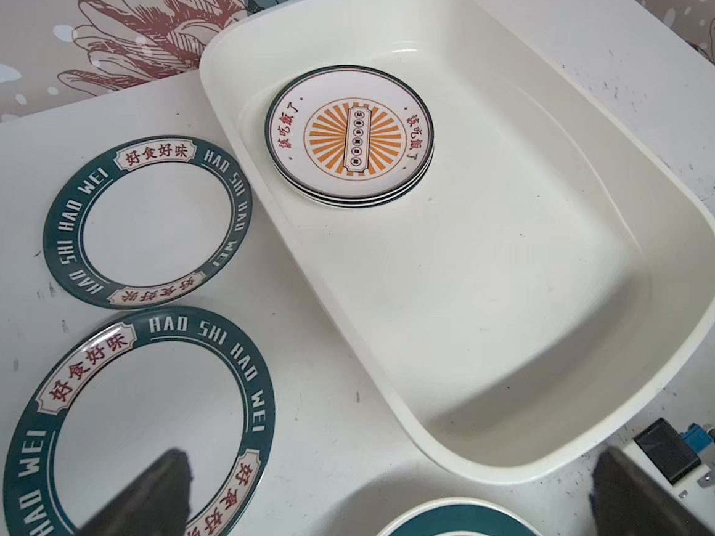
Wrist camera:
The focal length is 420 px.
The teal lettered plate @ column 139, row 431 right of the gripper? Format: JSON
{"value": false}

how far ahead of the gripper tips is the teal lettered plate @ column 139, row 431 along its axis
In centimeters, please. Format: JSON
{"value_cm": 15.8}

